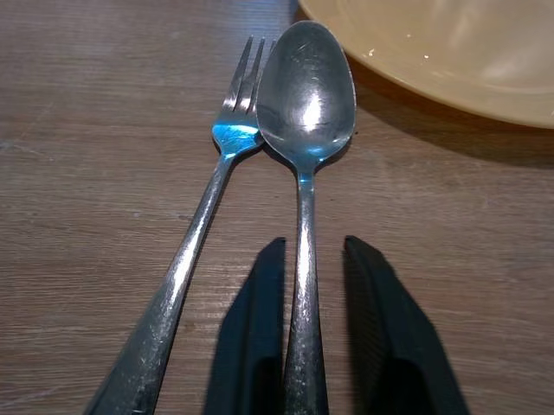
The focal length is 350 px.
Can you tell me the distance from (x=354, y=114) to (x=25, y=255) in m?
0.119

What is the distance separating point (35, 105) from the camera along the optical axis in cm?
14.3

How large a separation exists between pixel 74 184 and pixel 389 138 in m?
0.118

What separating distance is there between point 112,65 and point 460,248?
0.519 feet

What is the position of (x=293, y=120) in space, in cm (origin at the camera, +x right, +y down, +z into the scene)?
(0.5, -3.1, 13.0)

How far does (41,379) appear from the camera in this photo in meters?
0.091

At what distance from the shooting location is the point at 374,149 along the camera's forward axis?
0.133 m

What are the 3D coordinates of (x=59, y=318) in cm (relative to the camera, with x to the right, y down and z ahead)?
(-6.3, 3.3, 10.0)

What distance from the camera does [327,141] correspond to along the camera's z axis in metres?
0.123

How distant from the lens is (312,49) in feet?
0.453

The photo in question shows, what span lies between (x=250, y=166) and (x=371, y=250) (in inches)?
2.26

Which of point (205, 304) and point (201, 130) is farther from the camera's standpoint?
point (201, 130)

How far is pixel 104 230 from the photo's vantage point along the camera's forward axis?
0.115m

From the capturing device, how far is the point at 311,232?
0.111 m

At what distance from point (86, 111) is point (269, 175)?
0.080 meters

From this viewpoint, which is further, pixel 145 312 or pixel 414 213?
pixel 414 213

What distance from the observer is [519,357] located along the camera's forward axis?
0.316 ft

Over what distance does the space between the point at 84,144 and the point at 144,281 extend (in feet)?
0.209

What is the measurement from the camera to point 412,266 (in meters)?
0.110

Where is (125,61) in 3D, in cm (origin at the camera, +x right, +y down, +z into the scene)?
(-6.8, -6.4, 15.6)
